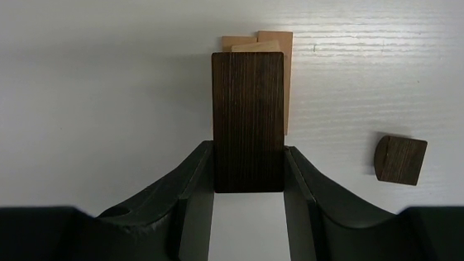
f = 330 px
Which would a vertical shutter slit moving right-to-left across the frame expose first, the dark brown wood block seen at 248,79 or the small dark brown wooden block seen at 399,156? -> The small dark brown wooden block.
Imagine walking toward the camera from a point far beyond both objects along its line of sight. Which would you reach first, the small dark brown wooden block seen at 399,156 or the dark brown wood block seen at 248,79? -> The small dark brown wooden block.
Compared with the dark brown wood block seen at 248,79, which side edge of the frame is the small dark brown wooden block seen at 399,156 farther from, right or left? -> Left.
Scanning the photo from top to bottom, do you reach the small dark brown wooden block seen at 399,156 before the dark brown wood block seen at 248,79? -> No.
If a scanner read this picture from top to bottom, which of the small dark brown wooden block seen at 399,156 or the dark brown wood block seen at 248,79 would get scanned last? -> The small dark brown wooden block.
